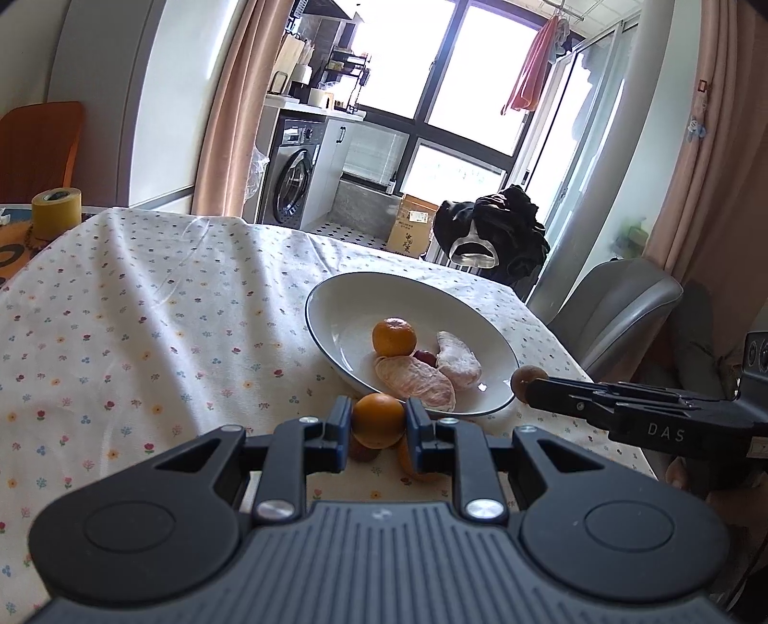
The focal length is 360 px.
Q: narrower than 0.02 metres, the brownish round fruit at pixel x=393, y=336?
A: Nope.
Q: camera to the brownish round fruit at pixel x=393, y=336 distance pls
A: 0.306 metres.
